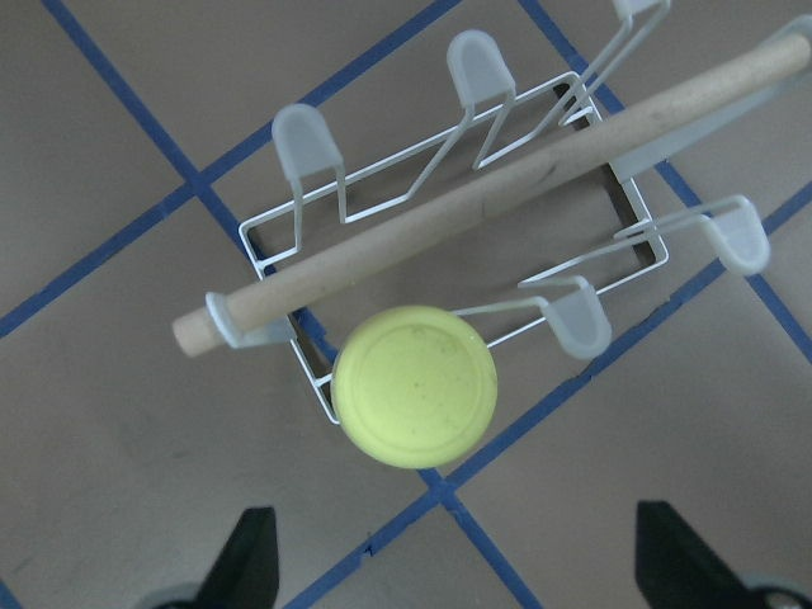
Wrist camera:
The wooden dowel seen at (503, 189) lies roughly 9.9cm from the fingertips.
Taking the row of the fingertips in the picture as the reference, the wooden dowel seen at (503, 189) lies above it.
